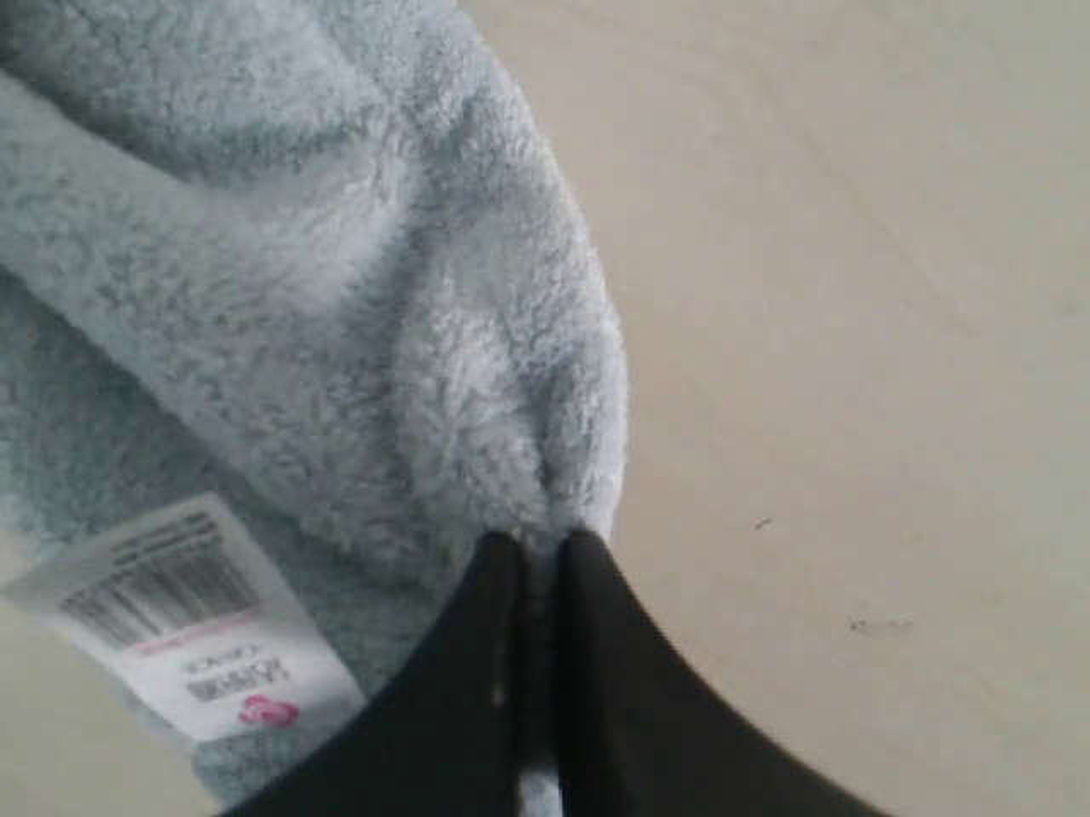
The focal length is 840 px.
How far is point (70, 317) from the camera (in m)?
0.128
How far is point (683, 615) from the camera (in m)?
0.156
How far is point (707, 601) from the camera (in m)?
0.154
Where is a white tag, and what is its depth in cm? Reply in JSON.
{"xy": [188, 622], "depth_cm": 12.9}
